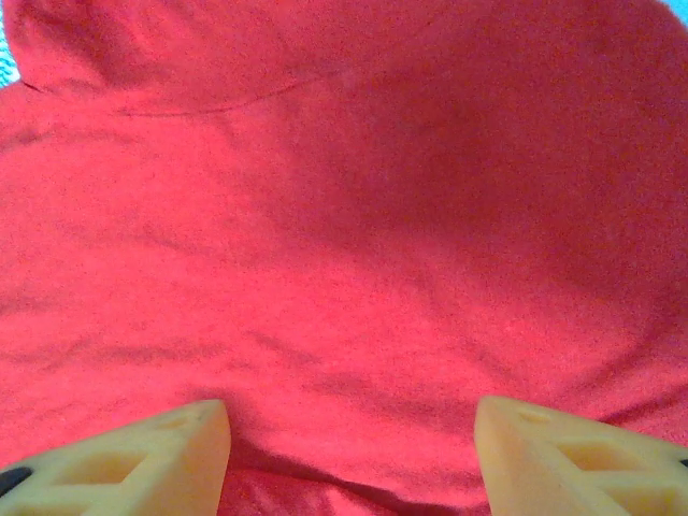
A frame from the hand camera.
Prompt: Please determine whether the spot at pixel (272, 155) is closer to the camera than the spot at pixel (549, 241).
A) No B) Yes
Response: A) No

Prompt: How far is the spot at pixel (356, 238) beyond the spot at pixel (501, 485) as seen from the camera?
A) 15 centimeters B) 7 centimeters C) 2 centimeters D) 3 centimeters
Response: B) 7 centimeters

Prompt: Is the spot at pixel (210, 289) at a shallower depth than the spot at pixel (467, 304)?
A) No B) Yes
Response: A) No

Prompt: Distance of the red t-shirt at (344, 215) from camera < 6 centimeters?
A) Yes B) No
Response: B) No

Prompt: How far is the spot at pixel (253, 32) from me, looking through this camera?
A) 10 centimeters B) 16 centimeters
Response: B) 16 centimeters

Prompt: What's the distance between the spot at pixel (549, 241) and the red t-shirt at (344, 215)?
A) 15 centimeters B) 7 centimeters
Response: B) 7 centimeters

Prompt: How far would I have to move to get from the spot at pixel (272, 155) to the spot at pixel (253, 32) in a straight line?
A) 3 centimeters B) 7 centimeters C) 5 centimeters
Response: C) 5 centimeters

